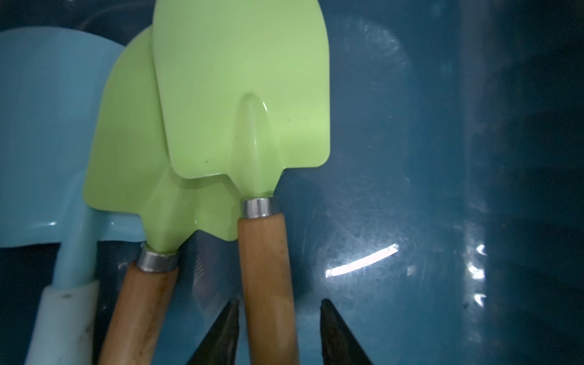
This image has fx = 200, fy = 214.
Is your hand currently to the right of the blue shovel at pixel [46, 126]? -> yes
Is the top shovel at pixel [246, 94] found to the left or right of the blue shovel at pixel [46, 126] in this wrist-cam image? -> right
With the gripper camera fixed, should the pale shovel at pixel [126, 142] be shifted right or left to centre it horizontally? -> right
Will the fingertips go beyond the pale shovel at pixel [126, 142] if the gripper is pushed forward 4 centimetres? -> yes
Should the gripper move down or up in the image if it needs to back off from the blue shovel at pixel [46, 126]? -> down
